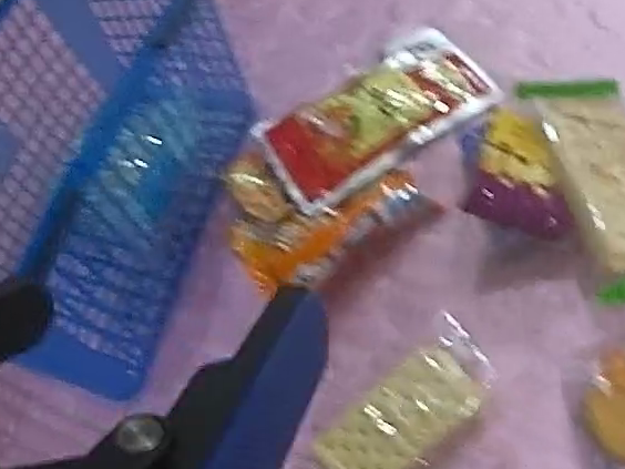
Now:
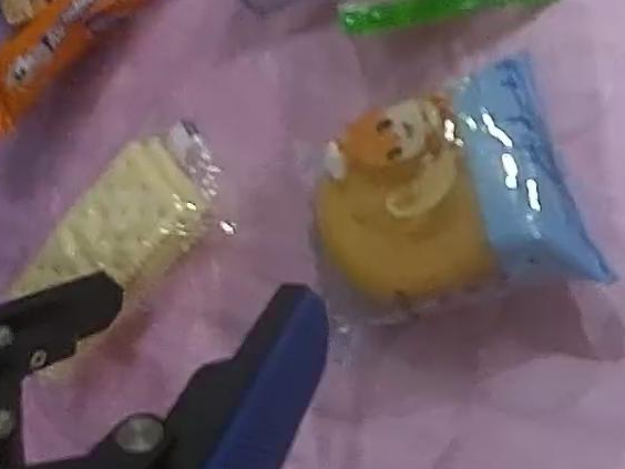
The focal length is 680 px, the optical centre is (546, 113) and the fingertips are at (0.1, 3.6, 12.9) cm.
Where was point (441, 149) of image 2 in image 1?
out of view
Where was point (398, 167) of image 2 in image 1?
out of view
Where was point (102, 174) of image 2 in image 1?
[395, 367]
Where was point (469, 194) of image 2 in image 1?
out of view
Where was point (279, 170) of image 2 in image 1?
[534, 372]
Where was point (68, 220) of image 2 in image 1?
[369, 398]
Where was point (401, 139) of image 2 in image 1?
out of view
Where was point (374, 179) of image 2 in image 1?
out of view
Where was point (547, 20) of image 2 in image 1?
out of view
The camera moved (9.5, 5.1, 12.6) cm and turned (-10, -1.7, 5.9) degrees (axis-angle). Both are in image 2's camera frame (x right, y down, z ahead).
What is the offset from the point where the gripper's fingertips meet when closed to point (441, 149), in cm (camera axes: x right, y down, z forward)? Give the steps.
In image 1: out of view, so can't triangulate
Depth ~ 16.1 cm
Right of the camera = (x - centre x) * depth / focal length = (441 - 546) * 16.1 / 680 = -2.5 cm
Down from the camera = (y - centre y) * depth / focal length = (149 - 113) * 16.1 / 680 = 0.9 cm
Offset = (right, down, depth) - fingertips = (-2.5, 0.9, 16.1) - (0.1, 3.6, 12.9) = (-2.6, -2.7, 3.2) cm
Between the fingers? no
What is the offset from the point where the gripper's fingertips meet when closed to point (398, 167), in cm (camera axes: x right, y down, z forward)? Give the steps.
In image 1: out of view, so can't triangulate
Depth ~ 16.1 cm
Right of the camera = (x - centre x) * depth / focal length = (398 - 546) * 16.1 / 680 = -3.5 cm
Down from the camera = (y - centre y) * depth / focal length = (167 - 113) * 16.1 / 680 = 1.3 cm
Offset = (right, down, depth) - fingertips = (-3.5, 1.3, 16.1) - (0.1, 3.6, 12.9) = (-3.6, -2.3, 3.2) cm
Between the fingers? no
